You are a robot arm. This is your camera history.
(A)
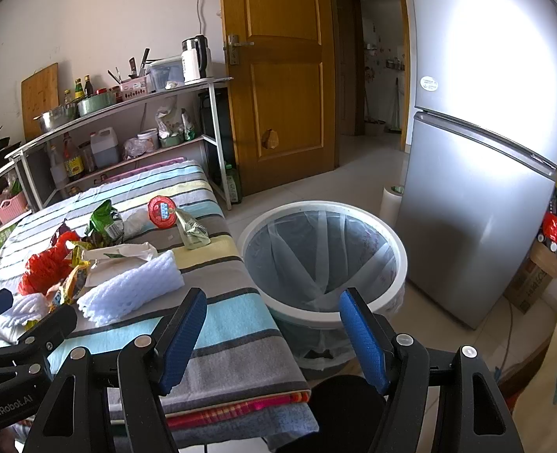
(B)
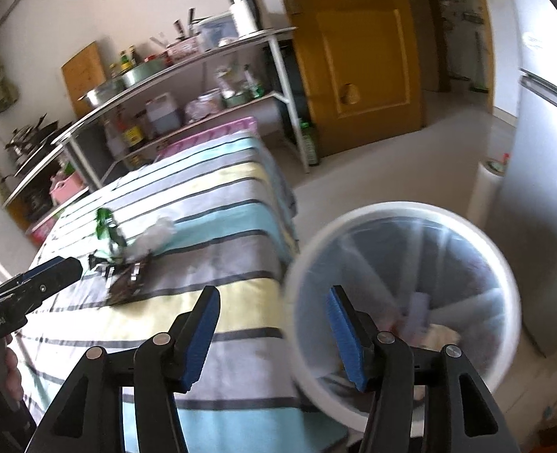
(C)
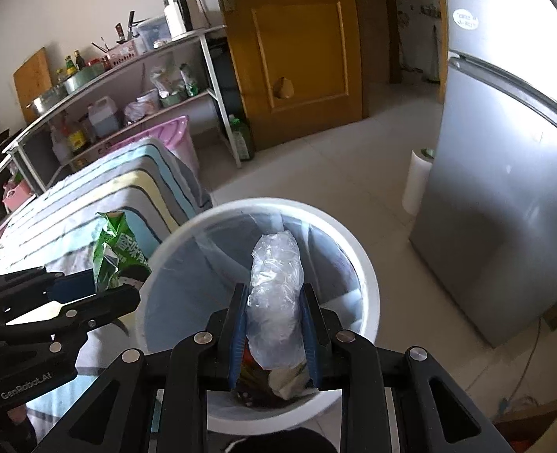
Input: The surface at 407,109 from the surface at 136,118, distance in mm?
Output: 1917mm.
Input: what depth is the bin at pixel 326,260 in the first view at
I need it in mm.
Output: 460mm.
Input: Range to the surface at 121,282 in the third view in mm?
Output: 119mm.
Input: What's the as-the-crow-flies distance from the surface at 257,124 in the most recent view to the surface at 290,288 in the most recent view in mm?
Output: 1237mm.
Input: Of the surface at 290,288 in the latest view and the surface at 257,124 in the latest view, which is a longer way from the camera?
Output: The surface at 257,124 in the latest view.
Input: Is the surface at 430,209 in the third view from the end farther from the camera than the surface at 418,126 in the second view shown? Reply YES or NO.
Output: NO.
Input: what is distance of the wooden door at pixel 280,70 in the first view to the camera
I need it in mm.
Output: 1194mm.
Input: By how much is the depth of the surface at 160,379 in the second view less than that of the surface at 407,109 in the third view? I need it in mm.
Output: 1531mm.
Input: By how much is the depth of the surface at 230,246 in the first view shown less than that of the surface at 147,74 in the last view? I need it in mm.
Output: 746mm.
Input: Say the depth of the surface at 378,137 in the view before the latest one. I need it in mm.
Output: 1275mm.
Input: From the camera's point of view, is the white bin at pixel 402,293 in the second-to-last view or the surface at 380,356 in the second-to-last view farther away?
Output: The white bin at pixel 402,293 in the second-to-last view.
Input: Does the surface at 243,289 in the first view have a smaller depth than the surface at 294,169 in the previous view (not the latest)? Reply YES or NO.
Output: YES.
